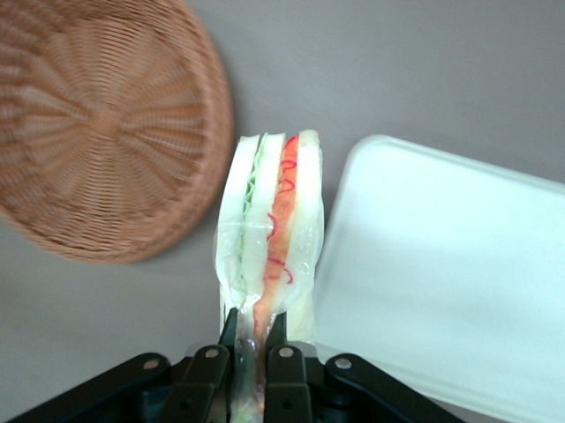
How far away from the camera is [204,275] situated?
15.94 inches

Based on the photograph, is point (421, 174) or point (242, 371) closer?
point (242, 371)

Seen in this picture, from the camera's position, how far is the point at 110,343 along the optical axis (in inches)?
17.12

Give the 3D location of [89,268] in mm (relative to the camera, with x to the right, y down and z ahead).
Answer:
(-241, 64, 419)

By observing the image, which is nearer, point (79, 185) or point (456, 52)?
point (456, 52)

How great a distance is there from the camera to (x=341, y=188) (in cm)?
37.0

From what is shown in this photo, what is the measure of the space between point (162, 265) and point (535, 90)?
439 mm

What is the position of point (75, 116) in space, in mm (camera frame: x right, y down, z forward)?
(-232, -110, 377)

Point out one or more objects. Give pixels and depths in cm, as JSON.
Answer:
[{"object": "sandwich", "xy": [271, 230], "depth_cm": 15.3}, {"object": "cream-white tray", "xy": [450, 282], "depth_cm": 37.4}, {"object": "reddish-brown wicker basket", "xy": [101, 124], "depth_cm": 37.6}]

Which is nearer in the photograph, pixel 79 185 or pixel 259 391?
pixel 259 391

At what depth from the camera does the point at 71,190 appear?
390 millimetres

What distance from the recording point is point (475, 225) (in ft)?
1.183

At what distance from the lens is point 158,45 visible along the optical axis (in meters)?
0.350

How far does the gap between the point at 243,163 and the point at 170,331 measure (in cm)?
32.1

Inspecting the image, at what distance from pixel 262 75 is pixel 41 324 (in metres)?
0.419

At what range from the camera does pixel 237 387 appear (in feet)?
0.416

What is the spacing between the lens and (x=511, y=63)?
33.2 cm

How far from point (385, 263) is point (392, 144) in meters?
0.128
